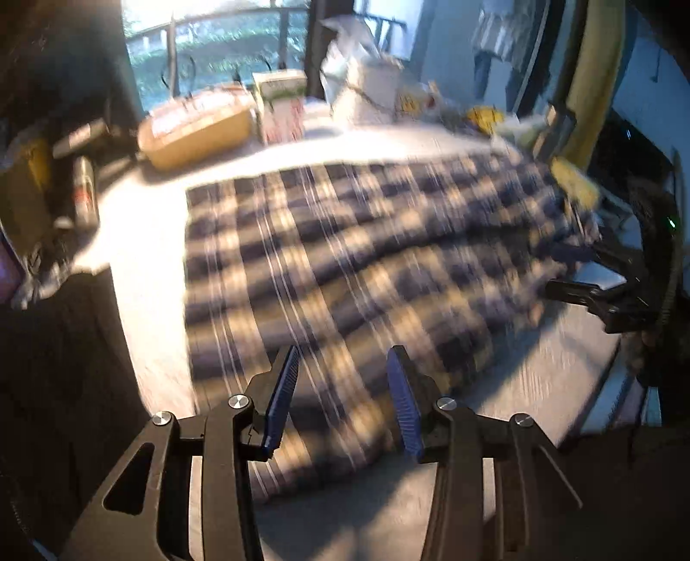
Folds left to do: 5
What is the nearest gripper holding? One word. Nothing
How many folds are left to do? There are 5 folds left to do.
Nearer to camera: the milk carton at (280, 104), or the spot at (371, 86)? the milk carton
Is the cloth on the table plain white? No, it's plaid.
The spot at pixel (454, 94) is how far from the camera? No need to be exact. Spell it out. one thousand six hundred two millimetres
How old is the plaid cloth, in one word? Unknown
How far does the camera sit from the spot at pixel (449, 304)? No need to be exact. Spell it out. one hundred seventy-eight millimetres
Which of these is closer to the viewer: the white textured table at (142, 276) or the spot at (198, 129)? the white textured table
